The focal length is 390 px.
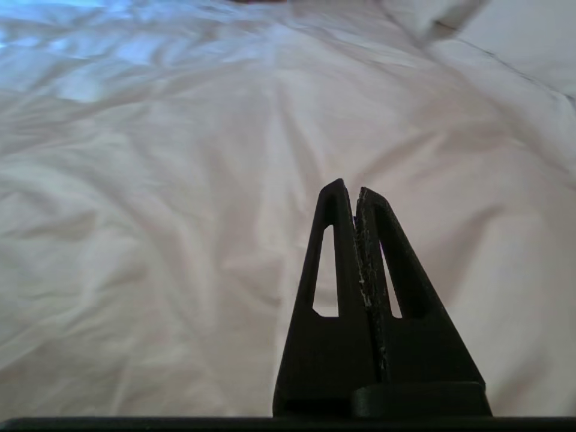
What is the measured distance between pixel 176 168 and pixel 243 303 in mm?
194

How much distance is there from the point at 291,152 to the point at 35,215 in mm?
262

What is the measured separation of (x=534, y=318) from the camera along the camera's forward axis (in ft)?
0.803

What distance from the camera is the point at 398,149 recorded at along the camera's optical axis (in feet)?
1.257

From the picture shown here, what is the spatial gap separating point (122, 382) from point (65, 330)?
64mm

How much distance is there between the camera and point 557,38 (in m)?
0.585

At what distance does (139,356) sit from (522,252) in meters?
0.314

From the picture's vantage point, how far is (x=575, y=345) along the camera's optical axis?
0.233 metres

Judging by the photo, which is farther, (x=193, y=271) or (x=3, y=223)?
(x=3, y=223)

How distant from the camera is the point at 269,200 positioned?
16.29 inches

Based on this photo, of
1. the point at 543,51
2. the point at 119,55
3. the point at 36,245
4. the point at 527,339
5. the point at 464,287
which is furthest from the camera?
the point at 119,55

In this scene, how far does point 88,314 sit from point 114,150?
23.0 cm

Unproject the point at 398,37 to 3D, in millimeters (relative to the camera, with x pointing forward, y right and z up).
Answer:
(965, 276, 448)

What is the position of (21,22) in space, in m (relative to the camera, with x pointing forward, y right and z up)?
(1.100, -0.690, 0.505)

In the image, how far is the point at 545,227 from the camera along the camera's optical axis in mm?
283

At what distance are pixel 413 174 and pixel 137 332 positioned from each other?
0.276m

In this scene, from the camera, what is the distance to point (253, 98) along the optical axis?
629 mm

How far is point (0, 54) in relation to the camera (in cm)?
87.2

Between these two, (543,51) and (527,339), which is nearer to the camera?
(527,339)

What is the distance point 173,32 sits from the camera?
1.105 metres

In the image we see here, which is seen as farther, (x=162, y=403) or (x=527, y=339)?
(x=162, y=403)

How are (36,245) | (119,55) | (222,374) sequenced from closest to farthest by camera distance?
(222,374) → (36,245) → (119,55)

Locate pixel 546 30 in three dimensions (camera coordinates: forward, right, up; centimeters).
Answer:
(63.0, 44.1, 31.7)
